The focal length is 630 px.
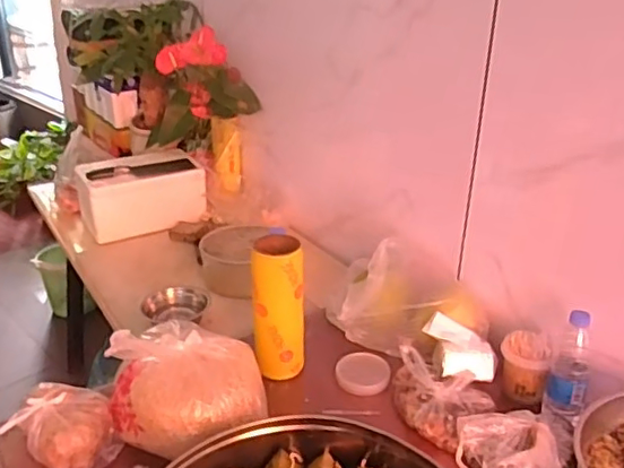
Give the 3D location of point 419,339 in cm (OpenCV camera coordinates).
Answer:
(20.7, 20.3, 121.8)

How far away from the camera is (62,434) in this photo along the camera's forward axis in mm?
937

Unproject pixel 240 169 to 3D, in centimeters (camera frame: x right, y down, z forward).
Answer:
(-22.4, -20.3, 197.8)

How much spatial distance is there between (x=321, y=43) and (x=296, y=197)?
1.494ft

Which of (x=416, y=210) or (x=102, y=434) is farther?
(x=416, y=210)

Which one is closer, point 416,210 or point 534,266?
point 534,266

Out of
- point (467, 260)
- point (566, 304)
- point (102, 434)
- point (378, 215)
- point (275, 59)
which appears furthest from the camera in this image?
point (275, 59)

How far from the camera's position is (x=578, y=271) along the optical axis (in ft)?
3.764

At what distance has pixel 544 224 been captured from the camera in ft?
3.876

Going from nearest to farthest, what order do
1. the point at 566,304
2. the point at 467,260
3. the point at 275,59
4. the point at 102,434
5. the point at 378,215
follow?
the point at 102,434 → the point at 566,304 → the point at 467,260 → the point at 378,215 → the point at 275,59

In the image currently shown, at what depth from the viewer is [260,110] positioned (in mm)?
1892

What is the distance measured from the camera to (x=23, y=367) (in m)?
2.486

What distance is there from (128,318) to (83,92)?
1.335 meters

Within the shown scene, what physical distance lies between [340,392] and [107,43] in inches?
54.06

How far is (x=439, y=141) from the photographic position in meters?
1.308

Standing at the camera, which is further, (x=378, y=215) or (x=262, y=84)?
(x=262, y=84)

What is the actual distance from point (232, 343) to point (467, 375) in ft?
1.377

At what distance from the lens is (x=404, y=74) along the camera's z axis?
132.7cm

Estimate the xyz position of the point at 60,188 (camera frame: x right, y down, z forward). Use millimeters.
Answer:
(-756, -138, 1903)

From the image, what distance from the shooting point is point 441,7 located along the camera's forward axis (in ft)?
3.924

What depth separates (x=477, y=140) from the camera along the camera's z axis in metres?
1.206

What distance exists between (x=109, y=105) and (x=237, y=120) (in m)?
0.715

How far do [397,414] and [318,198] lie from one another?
2.422 ft
